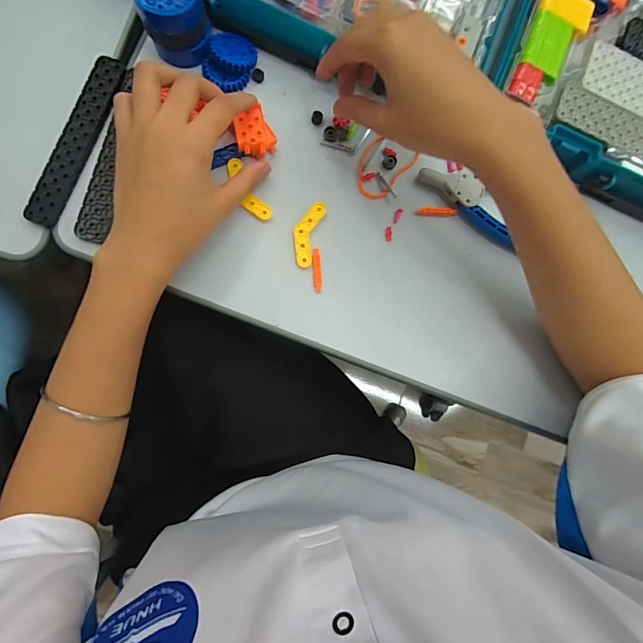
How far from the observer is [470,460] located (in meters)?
1.009

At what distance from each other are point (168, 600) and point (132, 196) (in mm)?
247

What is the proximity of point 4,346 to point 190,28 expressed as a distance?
2.032 ft

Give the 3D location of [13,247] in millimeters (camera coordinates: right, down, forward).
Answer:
(-249, -60, 315)

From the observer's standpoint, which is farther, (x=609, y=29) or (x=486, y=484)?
(x=486, y=484)

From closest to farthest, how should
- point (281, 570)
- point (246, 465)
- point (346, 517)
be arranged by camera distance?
point (281, 570)
point (346, 517)
point (246, 465)

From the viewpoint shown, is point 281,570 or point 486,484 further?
point 486,484

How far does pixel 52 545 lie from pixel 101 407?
0.310 ft

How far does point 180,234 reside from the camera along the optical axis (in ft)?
0.877

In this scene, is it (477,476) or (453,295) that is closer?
(453,295)

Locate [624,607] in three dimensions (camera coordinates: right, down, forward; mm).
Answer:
(142, 134, 182)

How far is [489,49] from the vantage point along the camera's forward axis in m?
0.335

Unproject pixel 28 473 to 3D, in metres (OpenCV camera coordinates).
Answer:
(-0.213, 0.110, 0.282)

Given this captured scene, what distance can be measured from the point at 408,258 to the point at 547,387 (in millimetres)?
168

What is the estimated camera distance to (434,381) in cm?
34.8

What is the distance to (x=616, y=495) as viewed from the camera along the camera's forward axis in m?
0.245

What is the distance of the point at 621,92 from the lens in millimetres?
347

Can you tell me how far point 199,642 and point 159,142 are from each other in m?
0.286

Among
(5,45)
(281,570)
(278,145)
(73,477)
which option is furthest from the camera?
(5,45)

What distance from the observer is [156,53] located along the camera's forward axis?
13.24 inches

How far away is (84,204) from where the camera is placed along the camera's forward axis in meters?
0.315

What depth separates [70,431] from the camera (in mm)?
280

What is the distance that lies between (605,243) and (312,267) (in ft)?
0.717
